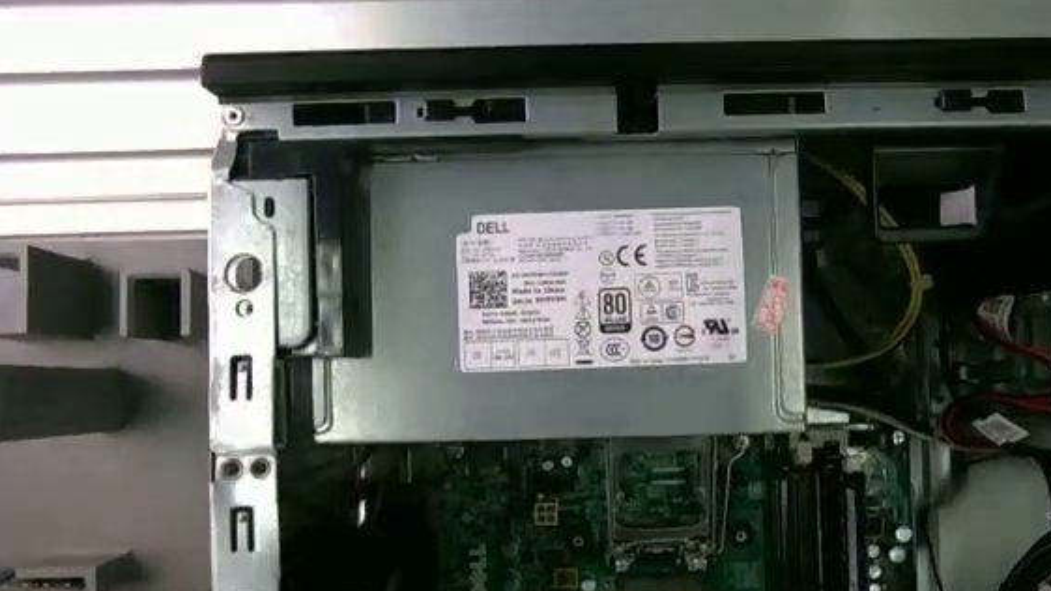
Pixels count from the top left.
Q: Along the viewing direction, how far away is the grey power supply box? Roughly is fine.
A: Maybe 20 cm.
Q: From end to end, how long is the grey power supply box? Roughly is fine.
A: I'd say 12 cm.
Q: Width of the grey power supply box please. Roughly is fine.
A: Probably around 8 cm.
